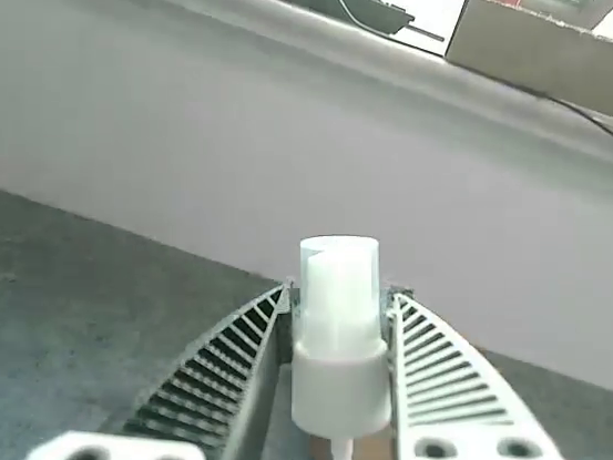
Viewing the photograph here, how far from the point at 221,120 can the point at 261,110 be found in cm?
4.0

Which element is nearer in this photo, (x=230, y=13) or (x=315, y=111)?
(x=230, y=13)

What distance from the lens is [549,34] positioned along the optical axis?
39.2 cm

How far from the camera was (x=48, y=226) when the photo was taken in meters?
0.508

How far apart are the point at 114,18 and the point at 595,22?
740 mm

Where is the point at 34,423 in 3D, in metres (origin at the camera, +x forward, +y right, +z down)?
(0.330, -0.177, 0.127)

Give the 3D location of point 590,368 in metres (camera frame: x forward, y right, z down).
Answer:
(0.552, 0.312, 0.152)

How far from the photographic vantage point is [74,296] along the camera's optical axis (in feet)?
1.436

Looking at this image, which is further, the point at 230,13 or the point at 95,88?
the point at 95,88

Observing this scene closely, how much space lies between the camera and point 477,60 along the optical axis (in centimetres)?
41.5

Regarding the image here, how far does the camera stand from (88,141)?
0.495m

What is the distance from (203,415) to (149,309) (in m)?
0.384

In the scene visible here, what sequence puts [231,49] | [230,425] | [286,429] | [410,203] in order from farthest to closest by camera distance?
1. [410,203]
2. [231,49]
3. [286,429]
4. [230,425]

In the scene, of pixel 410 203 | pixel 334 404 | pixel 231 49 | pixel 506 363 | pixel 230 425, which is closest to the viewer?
pixel 230 425

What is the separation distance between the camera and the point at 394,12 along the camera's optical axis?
1.431 ft

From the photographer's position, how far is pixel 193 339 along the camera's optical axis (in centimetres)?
43.7

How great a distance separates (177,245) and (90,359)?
173mm

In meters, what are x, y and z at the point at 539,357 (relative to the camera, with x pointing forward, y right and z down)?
(0.552, 0.256, 0.140)

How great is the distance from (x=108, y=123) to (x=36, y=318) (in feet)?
0.636

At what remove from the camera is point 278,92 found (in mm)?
458

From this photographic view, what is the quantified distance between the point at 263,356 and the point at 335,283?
2.2cm

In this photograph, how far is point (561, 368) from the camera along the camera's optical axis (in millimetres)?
556

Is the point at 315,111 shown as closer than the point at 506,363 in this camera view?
Yes
